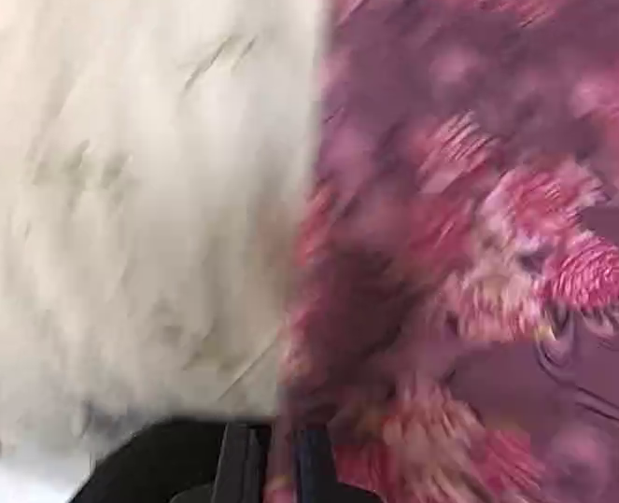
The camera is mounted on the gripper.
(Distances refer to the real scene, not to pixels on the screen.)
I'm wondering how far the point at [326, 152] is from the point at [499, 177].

4.6 cm

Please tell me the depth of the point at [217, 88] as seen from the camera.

14.5 cm

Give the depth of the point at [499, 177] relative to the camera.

14.6 cm

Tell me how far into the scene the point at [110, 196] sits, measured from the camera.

14.0 cm

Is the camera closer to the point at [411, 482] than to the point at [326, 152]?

yes

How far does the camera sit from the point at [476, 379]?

13.3 cm

